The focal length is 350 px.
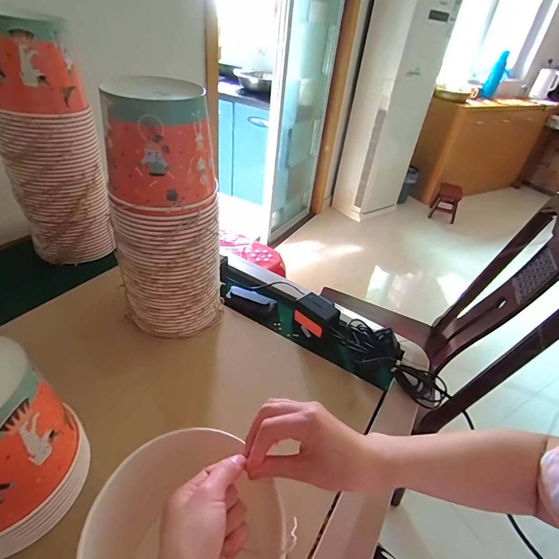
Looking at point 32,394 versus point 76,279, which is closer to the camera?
point 32,394

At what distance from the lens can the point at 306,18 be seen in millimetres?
1799

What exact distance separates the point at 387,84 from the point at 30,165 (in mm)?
2236

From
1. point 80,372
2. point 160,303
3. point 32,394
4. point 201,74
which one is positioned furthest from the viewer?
point 201,74

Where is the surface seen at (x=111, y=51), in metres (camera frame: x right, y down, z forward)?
(-0.587, -0.794, 1.214)

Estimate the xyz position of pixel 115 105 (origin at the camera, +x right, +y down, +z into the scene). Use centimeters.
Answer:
(-19.6, -20.8, 41.6)

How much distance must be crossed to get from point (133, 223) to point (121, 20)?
3.430 ft

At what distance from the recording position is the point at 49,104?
1.961 ft

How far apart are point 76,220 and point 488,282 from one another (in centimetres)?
111.9

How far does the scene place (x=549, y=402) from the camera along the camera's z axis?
6.273 ft

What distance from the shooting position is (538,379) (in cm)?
190.1

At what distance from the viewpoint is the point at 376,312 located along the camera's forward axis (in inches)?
49.14

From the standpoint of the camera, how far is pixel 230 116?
7.721 feet

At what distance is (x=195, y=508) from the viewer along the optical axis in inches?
10.23

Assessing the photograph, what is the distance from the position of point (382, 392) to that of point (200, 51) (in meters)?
1.246

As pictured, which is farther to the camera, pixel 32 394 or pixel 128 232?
pixel 128 232

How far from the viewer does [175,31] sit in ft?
3.759

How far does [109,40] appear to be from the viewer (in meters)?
1.187

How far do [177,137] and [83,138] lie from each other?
32.1 cm

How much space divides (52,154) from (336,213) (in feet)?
7.553

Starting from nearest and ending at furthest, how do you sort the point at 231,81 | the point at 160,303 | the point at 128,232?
the point at 128,232
the point at 160,303
the point at 231,81

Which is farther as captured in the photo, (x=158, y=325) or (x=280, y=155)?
(x=280, y=155)

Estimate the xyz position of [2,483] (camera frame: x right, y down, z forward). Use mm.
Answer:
(-250, 184, 314)
